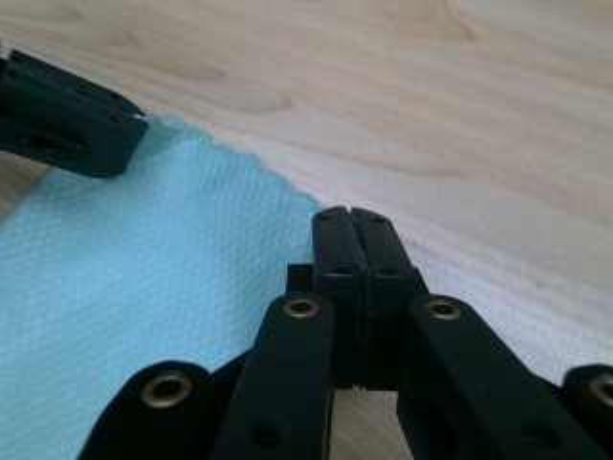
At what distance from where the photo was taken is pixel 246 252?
120 millimetres

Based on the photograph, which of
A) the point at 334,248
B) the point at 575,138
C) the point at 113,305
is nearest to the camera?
the point at 334,248

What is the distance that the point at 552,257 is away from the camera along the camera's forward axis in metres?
0.12

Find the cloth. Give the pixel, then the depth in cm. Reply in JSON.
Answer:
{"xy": [117, 296], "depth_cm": 11.7}

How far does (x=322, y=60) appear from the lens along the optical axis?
0.16m

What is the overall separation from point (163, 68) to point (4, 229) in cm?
8.6

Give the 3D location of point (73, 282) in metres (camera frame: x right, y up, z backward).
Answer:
(-0.067, -0.015, -0.120)

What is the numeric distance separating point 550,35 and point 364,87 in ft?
0.25

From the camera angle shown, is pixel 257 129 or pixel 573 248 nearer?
pixel 573 248

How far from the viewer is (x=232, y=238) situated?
12.3 centimetres

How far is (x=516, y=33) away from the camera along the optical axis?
0.523ft

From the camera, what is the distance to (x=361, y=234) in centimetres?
9.7

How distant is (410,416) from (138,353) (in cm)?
7.0

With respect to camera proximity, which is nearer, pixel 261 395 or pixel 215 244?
pixel 261 395

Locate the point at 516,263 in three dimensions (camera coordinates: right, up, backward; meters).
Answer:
(0.061, -0.010, -0.120)

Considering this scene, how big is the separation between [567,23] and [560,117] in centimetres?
4.8

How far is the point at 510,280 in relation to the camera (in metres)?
0.12

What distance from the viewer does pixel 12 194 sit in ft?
0.49
